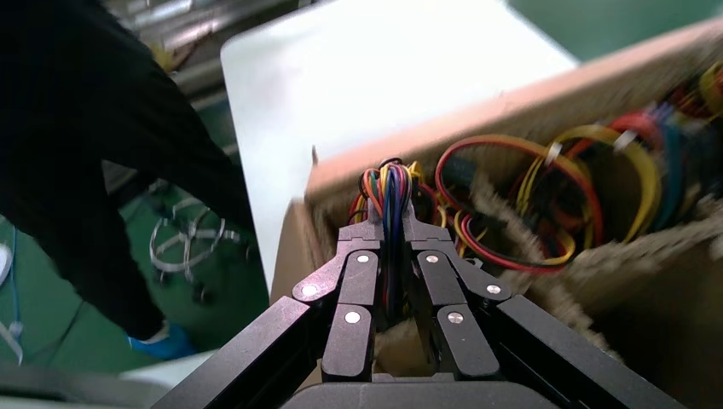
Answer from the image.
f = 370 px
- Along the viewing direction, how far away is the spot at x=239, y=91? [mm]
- 714 millimeters
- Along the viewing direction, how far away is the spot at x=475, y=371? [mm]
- 73 millimeters
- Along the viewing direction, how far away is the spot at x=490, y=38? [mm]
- 641 millimeters
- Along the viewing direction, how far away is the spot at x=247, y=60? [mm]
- 765 millimeters
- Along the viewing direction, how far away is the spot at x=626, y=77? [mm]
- 203 millimeters
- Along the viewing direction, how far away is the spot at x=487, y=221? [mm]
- 184 millimeters
